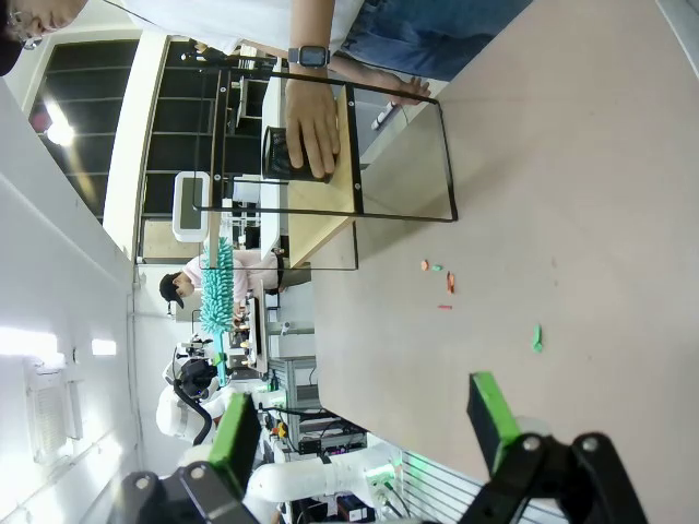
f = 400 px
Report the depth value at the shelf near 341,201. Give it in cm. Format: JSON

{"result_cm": 54.1}

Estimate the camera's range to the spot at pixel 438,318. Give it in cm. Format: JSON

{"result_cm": 60.6}

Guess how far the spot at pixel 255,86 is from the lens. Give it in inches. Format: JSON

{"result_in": 244.5}

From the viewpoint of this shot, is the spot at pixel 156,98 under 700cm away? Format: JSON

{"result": true}

